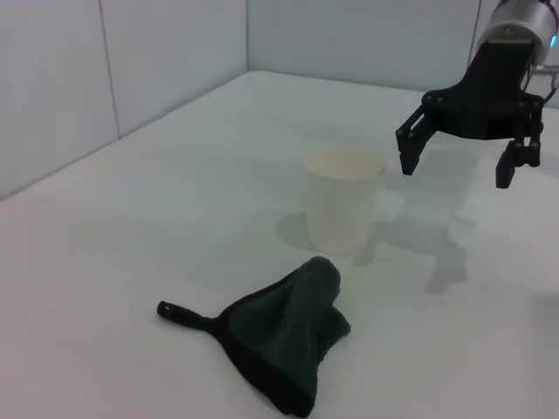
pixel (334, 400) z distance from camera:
33.6 centimetres.
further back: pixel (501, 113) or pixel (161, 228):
Pixel (161, 228).
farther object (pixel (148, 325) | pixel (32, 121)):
Pixel (32, 121).
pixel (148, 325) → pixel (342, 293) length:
15.3 centimetres.
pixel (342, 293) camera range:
42.8 centimetres.
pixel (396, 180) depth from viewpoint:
60.8 centimetres.
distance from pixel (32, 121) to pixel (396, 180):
39.6 centimetres.
